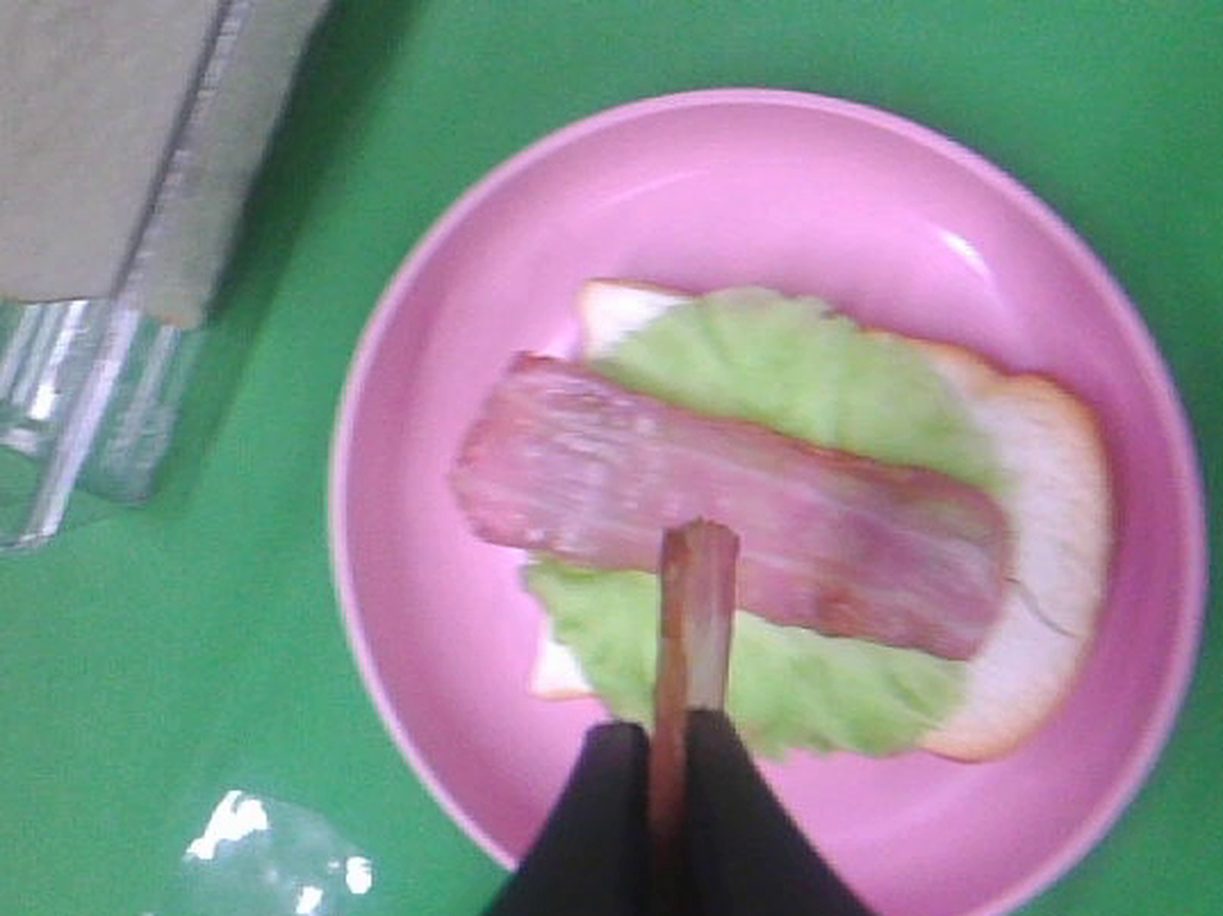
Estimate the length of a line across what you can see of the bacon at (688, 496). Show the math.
Actual size: about 13.3 cm
Edges: (467, 434), (1002, 585)
Size in pixels = sqrt((1002 - 467)^2 + (585 - 434)^2) = 556 px
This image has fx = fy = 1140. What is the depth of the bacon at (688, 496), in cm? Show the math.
Depth = focal length * actual size / size in pixels = 1140 * 13.3 / 556 = 27.3 cm
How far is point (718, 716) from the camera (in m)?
0.12
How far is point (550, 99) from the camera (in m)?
0.31
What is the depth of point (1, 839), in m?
0.35
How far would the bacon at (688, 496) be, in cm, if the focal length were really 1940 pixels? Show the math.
Depth = focal length * actual size / size in pixels = 1940 * 13.3 / 556 = 46.4 cm
